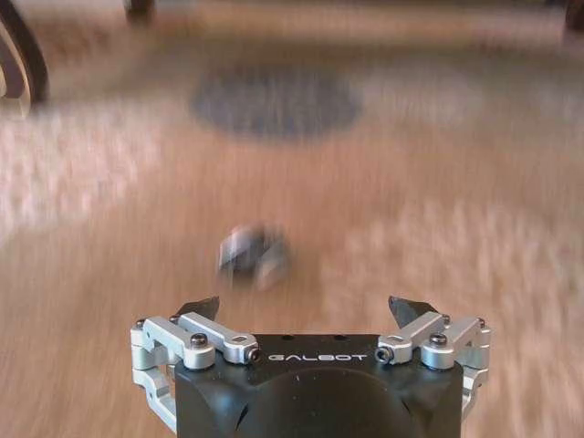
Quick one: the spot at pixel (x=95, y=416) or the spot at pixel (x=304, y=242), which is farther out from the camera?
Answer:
The spot at pixel (x=304, y=242).
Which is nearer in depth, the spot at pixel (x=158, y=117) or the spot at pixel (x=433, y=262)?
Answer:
The spot at pixel (x=433, y=262).
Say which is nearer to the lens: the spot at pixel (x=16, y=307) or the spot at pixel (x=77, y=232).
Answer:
The spot at pixel (x=16, y=307).
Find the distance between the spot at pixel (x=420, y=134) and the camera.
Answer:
718 mm.
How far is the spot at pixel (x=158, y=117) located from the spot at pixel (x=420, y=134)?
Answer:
537 mm.
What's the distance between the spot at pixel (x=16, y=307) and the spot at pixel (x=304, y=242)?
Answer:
344 mm.
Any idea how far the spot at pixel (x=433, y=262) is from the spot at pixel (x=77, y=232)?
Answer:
481 mm.
